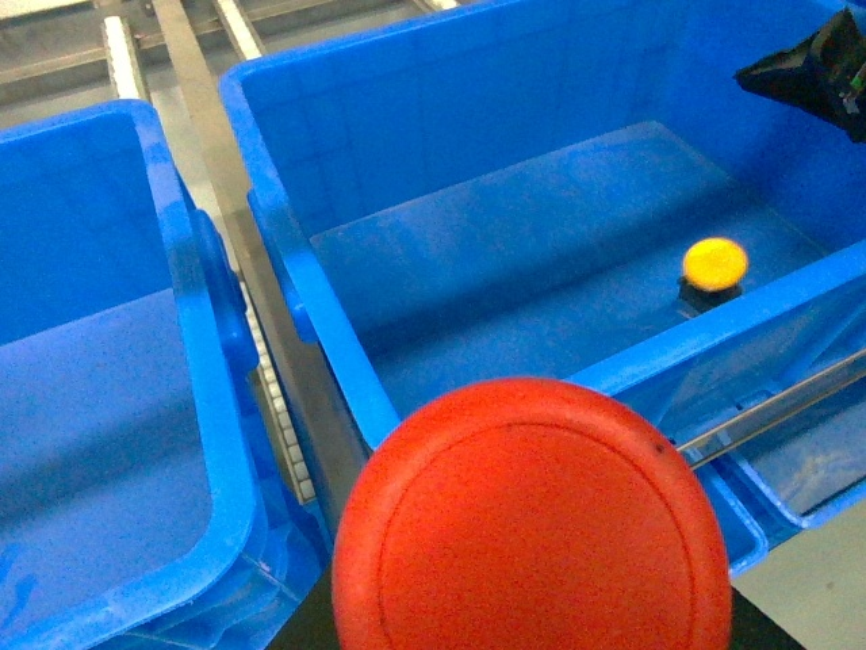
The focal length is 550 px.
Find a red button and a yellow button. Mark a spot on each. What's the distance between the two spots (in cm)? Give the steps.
Red button: pixel (529, 522), depth ≈ 6.9 cm
Yellow button: pixel (712, 263), depth ≈ 40.9 cm
Difference in the image plane ≈ 20.4 cm
Depth difference = 40.9 − 6.9 = 34.0 cm
Straight-line distance = √(difference in the image plane² + depth difference²) = √(20.4² + 34.0²) = 39.7 cm
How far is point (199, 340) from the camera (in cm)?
23.2
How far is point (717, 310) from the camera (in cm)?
23.0
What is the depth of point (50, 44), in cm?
80.2
